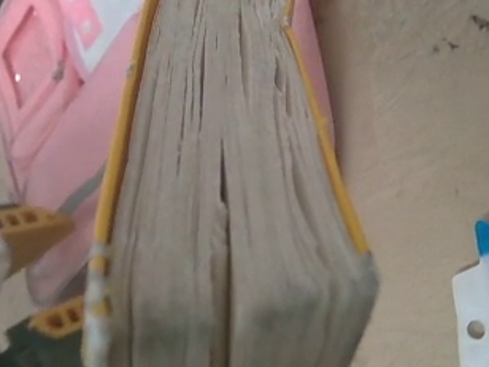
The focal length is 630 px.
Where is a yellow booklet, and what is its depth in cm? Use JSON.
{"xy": [231, 294], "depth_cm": 5.0}
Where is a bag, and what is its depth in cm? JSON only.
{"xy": [61, 37], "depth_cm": 52.5}
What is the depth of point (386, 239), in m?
0.314
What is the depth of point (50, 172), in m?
0.509
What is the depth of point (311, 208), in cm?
5.6
